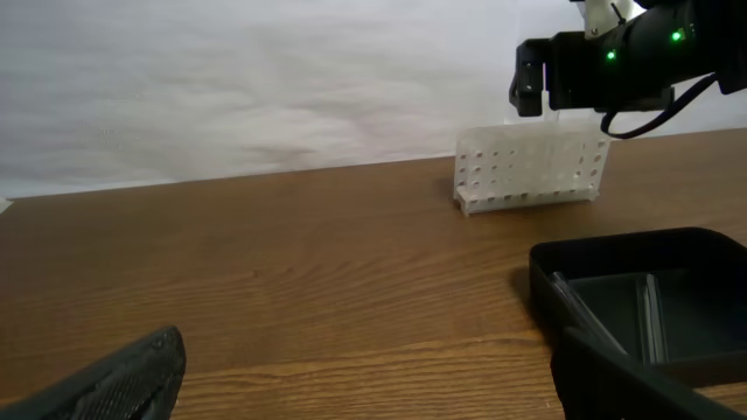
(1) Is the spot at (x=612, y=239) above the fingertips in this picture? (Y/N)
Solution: Y.
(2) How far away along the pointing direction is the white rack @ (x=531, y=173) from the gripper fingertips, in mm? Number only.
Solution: 366
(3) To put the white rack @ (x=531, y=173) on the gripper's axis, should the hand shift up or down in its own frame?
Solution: down
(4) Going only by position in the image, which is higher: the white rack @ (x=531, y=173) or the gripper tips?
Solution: The white rack @ (x=531, y=173).
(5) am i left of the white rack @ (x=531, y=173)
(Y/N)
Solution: Y.
